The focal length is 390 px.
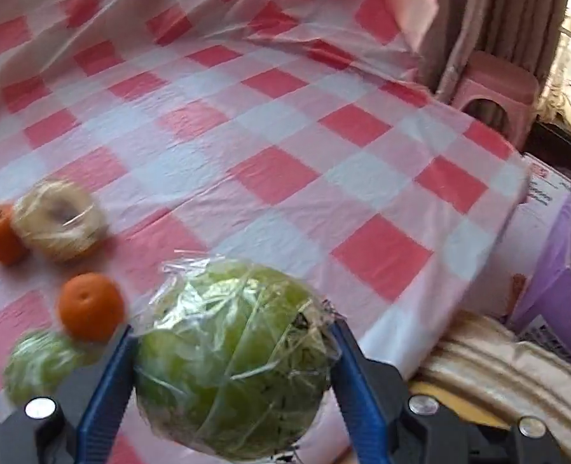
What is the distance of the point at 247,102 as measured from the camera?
38.7 centimetres

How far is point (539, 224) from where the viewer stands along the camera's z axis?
455mm

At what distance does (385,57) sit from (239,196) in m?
0.258

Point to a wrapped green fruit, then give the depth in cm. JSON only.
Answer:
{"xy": [42, 368], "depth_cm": 16.2}

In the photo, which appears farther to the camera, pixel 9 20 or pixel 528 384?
pixel 9 20

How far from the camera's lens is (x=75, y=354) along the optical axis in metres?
0.180

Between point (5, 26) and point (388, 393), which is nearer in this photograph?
point (388, 393)

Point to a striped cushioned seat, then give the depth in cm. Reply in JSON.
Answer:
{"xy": [537, 393], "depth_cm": 19.1}

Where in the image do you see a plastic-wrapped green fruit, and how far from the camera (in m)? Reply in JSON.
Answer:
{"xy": [235, 361], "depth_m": 0.085}

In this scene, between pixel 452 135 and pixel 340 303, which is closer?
pixel 340 303

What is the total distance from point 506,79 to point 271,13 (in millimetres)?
964

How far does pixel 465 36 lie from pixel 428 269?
1.047m

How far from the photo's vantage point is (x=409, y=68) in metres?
0.410

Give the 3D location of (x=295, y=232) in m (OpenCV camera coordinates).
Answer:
(0.007, 0.001, 0.274)

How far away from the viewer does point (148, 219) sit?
0.274m

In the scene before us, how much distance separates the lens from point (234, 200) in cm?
29.1

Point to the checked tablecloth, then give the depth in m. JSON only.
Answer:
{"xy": [235, 133], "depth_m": 0.349}

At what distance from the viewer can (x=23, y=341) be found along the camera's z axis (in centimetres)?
17.4

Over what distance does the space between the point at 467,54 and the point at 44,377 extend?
130.0cm

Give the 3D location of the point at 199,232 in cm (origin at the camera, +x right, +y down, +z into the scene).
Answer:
(-6.0, 0.0, 26.9)

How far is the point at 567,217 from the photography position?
1.126 ft

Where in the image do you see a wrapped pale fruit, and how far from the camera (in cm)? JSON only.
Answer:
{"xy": [58, 227], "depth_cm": 22.3}
